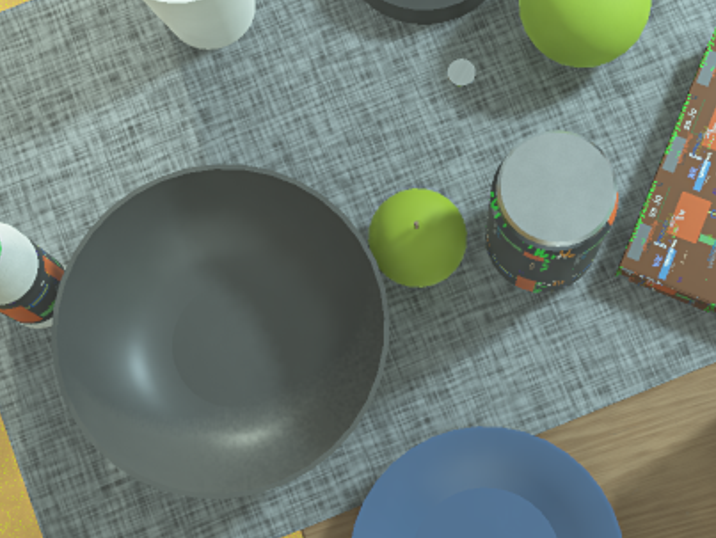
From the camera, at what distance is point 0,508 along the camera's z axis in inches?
63.19

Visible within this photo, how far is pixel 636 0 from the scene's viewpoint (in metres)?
0.802

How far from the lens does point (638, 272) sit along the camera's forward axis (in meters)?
0.809

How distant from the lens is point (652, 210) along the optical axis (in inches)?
32.15

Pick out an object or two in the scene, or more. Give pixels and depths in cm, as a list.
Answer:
- bottle (2, 269): 74.1 cm

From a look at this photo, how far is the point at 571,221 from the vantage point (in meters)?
0.716

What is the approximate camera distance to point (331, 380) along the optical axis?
0.815m

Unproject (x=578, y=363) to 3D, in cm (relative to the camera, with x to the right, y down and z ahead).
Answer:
(13.5, 5.8, 82.2)

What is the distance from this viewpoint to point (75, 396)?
2.561ft

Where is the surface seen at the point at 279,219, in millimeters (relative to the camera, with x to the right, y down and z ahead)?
(-47, -30, 824)

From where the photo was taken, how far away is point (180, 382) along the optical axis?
0.831m
